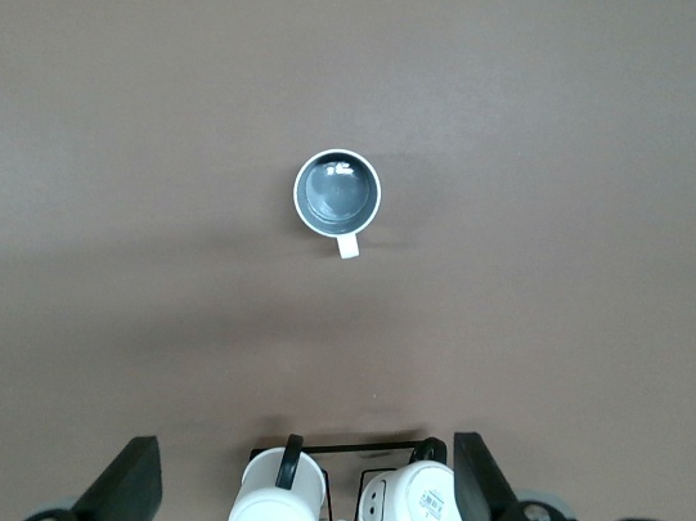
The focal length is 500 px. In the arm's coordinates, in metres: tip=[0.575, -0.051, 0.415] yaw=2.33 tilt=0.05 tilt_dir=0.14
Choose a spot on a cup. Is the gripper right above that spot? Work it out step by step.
Cup: pixel (275, 511)
Spot straight below the gripper: (338, 255)
Error right in the image: about -0.063 m
Error up in the image: about -0.233 m
Image right, in the arm's axes = (cos(yaw), sin(yaw)) = (cos(2.33), sin(2.33)) = (-0.688, 0.725)
Image up, in the arm's axes = (-sin(yaw), cos(yaw)) = (-0.725, -0.688)
Move = error right * image right + error up * image up = -0.063 * (-0.688, 0.725) + (-0.233) * (-0.725, -0.688) = (0.212, 0.115) m
Goal = tip + move = (0.575, -0.051) + (0.212, 0.115) = (0.787, 0.064) m
Length of the move = sqrt(0.212^2 + 0.115^2) = 0.241 m
Lined up (within 0.02 m)? 0.241 >= 0.02, so no
